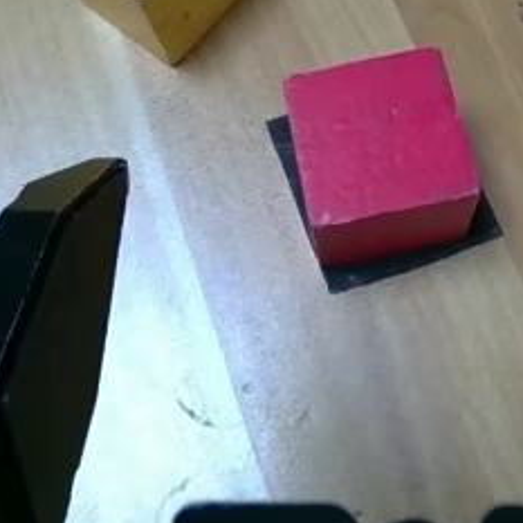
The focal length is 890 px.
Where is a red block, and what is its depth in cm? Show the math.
Position in the image: (373, 151)
Opposite edges: (299, 174), (468, 138)
Apparent size = √((468 - 299)² + (174 - 138)²) = 173 px
True size ≈ 4.1 cm
Distance = focal length × true size / apparent size = 890 × 4.1 / 173 = 21.1 cm
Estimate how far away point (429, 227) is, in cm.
22.1
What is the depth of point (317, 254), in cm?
23.0
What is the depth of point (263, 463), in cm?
22.2
